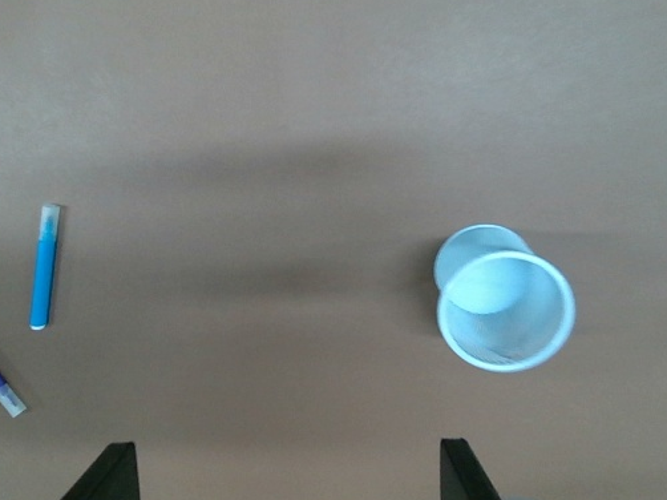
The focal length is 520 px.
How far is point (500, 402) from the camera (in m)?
0.479
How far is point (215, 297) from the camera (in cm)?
49.5
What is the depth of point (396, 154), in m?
0.433
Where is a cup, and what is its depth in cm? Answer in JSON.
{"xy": [504, 299], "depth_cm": 44.6}
